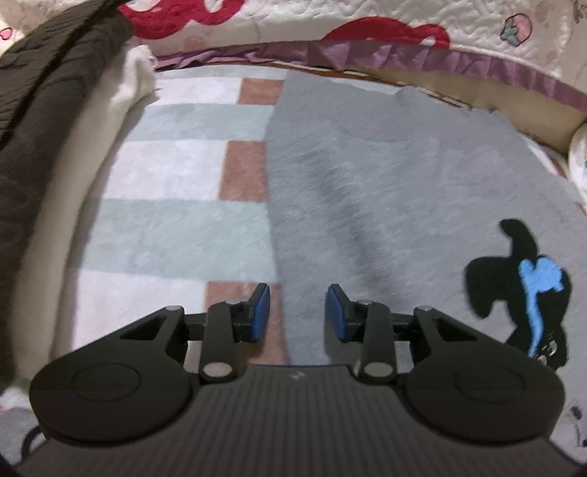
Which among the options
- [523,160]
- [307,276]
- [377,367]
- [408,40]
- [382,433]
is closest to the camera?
[382,433]

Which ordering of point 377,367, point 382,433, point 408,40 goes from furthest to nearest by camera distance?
point 408,40 → point 377,367 → point 382,433

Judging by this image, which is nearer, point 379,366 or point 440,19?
point 379,366

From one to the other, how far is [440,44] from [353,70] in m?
0.156

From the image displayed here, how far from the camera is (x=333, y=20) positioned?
0.318m

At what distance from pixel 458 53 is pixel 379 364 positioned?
0.475 metres

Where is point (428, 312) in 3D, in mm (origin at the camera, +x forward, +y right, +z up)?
(90, 50, -32)

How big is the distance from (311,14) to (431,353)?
429 mm

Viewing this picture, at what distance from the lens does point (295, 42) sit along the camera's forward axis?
1.144ft

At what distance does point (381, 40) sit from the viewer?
0.335 meters

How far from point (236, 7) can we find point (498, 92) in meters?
0.463

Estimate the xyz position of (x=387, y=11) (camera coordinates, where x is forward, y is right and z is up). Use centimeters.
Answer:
(29.4, 13.8, 31.9)

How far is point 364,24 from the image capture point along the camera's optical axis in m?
0.318

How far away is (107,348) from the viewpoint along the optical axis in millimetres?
59

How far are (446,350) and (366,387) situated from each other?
0.090ft

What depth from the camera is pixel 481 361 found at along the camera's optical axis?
55 millimetres

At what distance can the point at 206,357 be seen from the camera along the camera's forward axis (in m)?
0.066

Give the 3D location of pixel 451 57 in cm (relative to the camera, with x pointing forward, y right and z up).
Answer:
(32.7, 25.6, 27.7)

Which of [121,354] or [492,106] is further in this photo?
[492,106]

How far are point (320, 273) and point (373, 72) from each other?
14.43 inches

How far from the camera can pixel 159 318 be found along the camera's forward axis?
3.34 inches

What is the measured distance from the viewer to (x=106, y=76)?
189mm

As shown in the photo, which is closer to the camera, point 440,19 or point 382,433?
point 382,433
